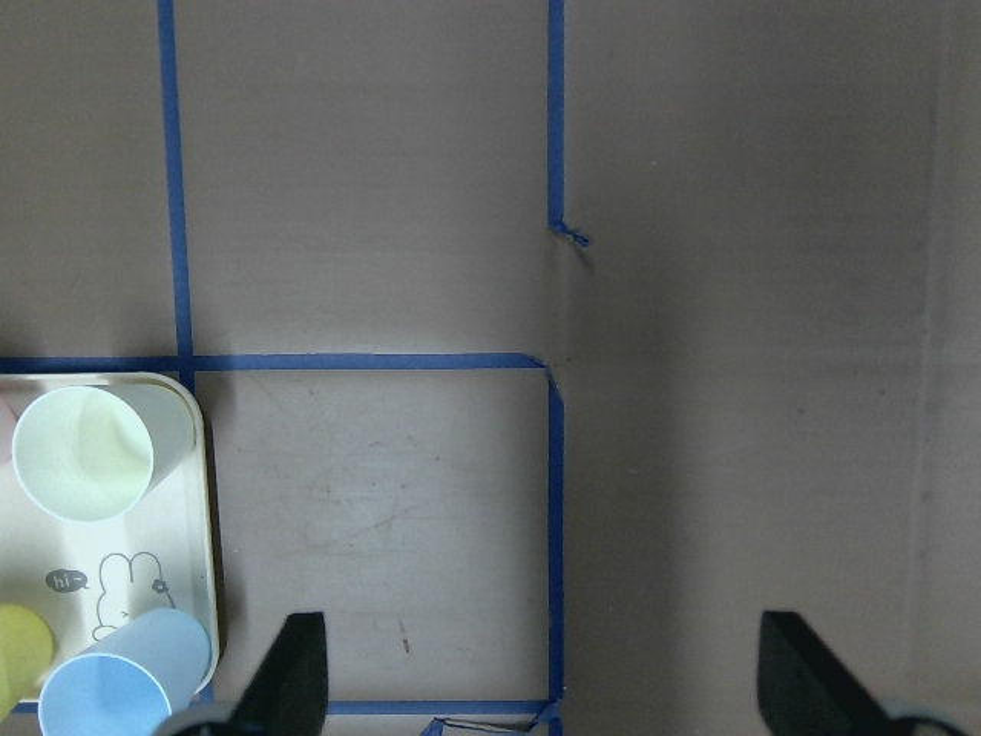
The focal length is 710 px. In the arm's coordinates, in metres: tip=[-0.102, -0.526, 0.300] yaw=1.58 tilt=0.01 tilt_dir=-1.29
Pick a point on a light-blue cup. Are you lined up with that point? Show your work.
Light-blue cup: pixel (80, 698)
Where the gripper would land: (517, 408)
Error right in the picture: about -0.266 m
Error up in the picture: about -0.166 m
Picture right, in the arm's axes = (cos(yaw), sin(yaw)) = (cos(1.58), sin(1.58)) = (-0.009, 1.000)
Picture up, in the arm's axes = (-sin(yaw), cos(yaw)) = (-1.000, -0.009)
Move = error right * picture right + error up * picture up = -0.266 * (-0.009, 1.000) + (-0.166) * (-1.000, -0.009) = (0.168, -0.265) m
Goal = tip + move = (-0.102, -0.526) + (0.168, -0.265) = (0.066, -0.791) m
Distance to move = sqrt(0.168^2 + (-0.265)^2) = 0.314 m
Lined up (within 0.02 m)? 0.314 >= 0.02, so no
